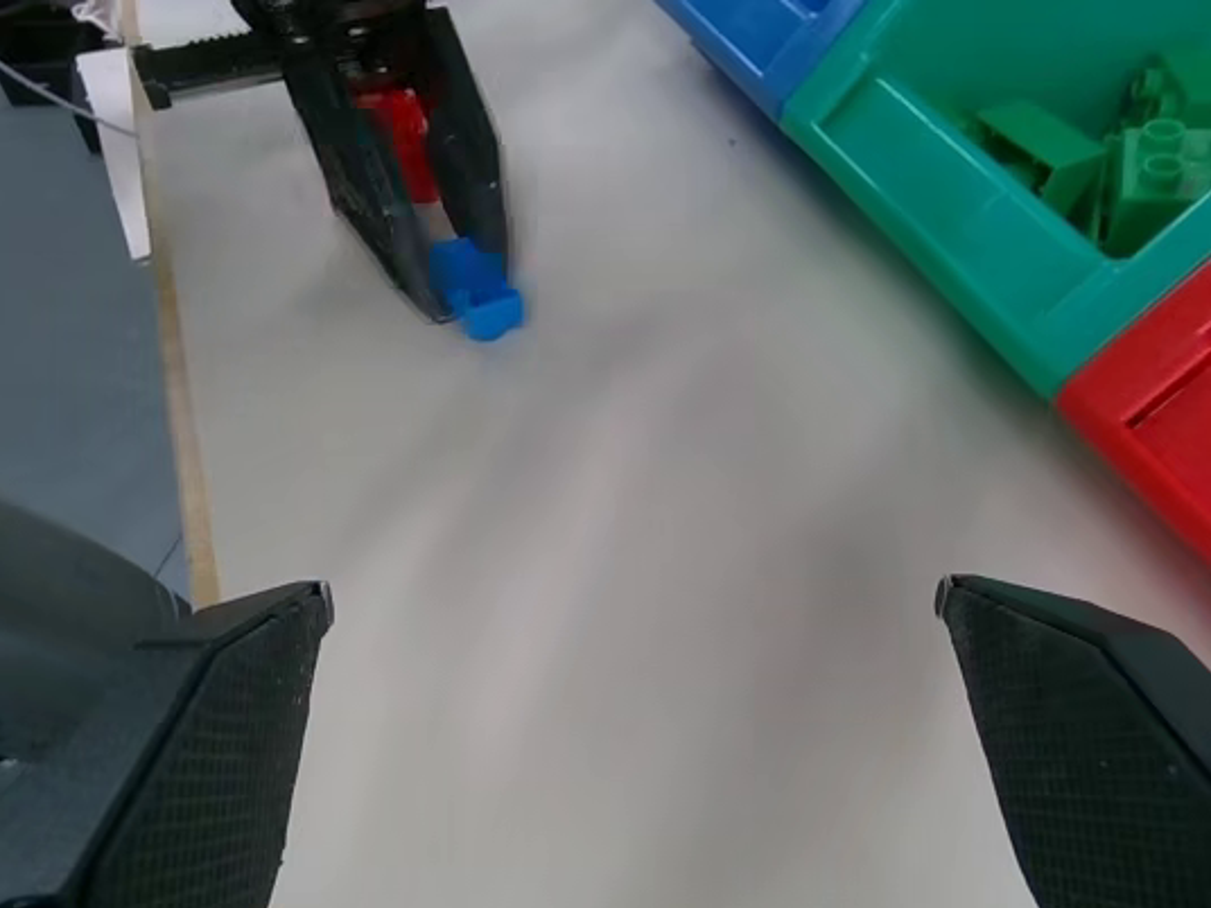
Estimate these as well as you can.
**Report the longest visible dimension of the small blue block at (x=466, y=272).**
2.8 cm

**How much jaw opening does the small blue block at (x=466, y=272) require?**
1.7 cm

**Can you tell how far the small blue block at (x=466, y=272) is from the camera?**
23.5 cm

